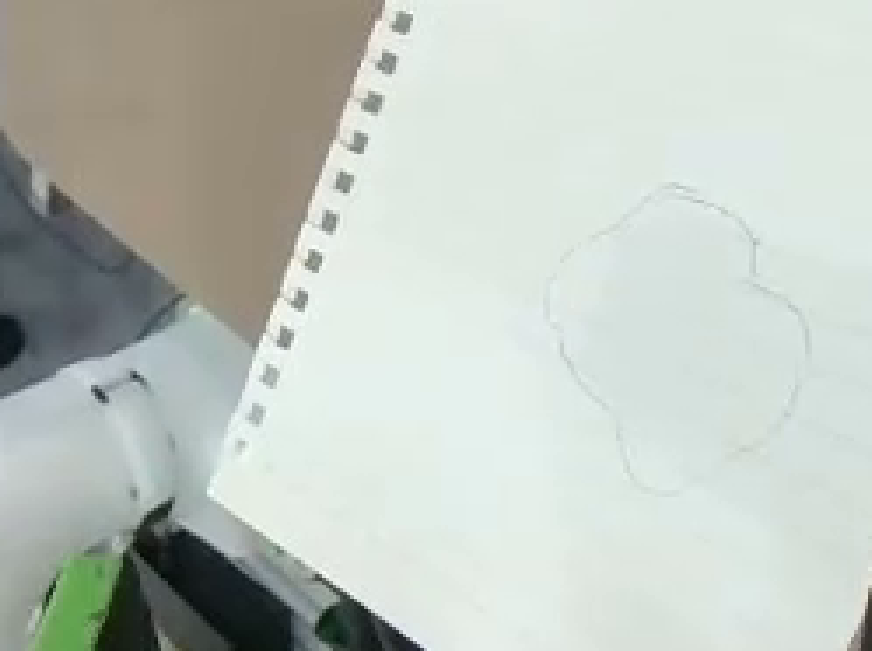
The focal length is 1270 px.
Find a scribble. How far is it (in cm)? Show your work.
Pixel: (667, 323)
Edges: (617, 224), (751, 454)
Size in pixels = √((751 − 617)² + (454 − 224)²) = 266 px
Physical size ≈ 4.5 cm
Depth = focal length × physical size / size in pixels = 1270 × 4.5 / 266 = 21.5 cm
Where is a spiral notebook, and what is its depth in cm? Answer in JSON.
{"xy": [723, 71], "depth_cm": 21.4}
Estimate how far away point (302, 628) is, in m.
0.961
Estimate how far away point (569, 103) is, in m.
0.224
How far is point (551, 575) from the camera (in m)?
0.213
